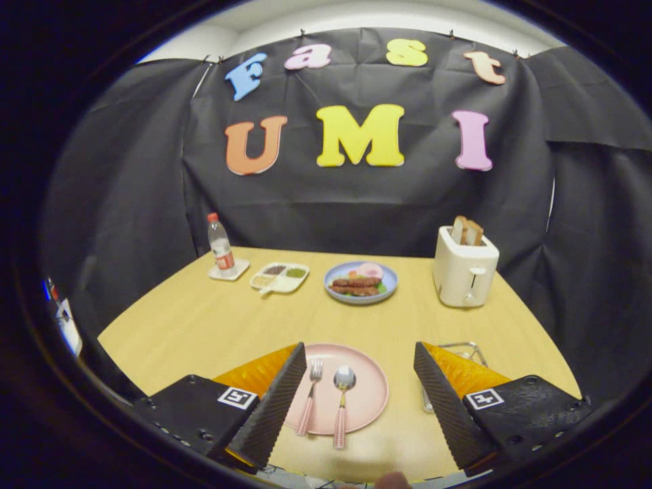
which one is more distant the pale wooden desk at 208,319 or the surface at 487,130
surface at 487,130
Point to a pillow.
Can't see any pillow
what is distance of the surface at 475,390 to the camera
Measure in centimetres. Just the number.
5.8
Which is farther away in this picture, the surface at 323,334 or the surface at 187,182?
surface at 187,182
